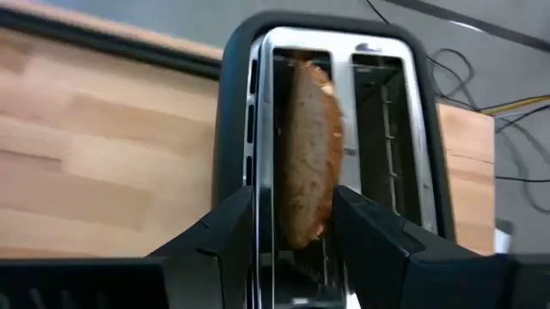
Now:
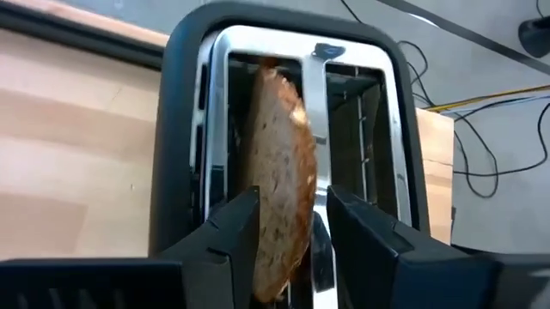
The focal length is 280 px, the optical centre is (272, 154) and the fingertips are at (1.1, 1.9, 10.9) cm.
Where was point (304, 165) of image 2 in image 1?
[333, 129]
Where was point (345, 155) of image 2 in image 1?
[372, 138]
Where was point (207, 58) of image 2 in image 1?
[257, 54]
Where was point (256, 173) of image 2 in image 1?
[295, 143]
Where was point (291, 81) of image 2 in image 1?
[324, 69]
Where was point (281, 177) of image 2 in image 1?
[315, 139]
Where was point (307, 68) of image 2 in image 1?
[336, 59]
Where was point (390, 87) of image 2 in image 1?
[410, 75]
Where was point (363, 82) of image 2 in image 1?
[386, 72]
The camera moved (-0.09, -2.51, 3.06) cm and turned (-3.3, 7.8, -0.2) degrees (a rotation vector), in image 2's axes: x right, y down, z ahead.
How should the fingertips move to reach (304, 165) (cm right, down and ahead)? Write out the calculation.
Same point in image 1: (333, 129)
Lens distortion: small
With the camera's turn undone = (333, 129) rotated by (3.3, -7.8, 0.2) degrees = (294, 113)
Disparity in y = 113 - 165 = -52 px
Pixels from centre = 113 - 154 = -41 px
Depth = (focal length · move down - pixels from centre · move ahead) / disparity = (280 · (-2.51) - (-41) · 3.06) / (-52) = (-702.8 - (-125.46)) / (-52) = -577.34 / (-52) = 11.1 cm
Right of the camera = (x - centre x) · depth / focal length = (304 - 272) · 11.1 / 280 = 1.3 cm
Down from the camera = (y - centre y) · depth / focal length = (165 - 154) · 11.1 / 280 = 0.4 cm
From the fingertips = (right, down, depth) - fingertips = (1.3, 0.4, 11.1) - (1.1, 1.9, 10.9) = (0.2, -1.5, 0.2) cm
Would the fingertips close on that exact spot? maybe
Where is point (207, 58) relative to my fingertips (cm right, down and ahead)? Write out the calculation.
Same point in image 1: (257, 54)
Lens distortion: small
With the camera's turn undone = (257, 54) rotated by (3.3, -7.8, 0.2) degrees = (218, 33)
Disparity in y = 33 - 58 = -25 px
Pixels from centre = 33 - 154 = -121 px
Depth = (focal length · move down - pixels from centre · move ahead) / disparity = (280 · (-2.51) - (-121) · 3.06) / (-25) = (-702.8 - (-370.26)) / (-25) = -332.54 / (-25) = 13.3 cm
Right of the camera = (x - centre x) · depth / focal length = (207 - 272) · 13.3 / 280 = -3.1 cm
Down from the camera = (y - centre y) · depth / focal length = (58 - 154) · 13.3 / 280 = -4.6 cm
From the fingertips = (right, down, depth) - fingertips = (-3.1, -4.6, 13.3) - (1.1, 1.9, 10.9) = (-4.2, -6.5, 2.4) cm
Would the fingertips close on that exact spot? no
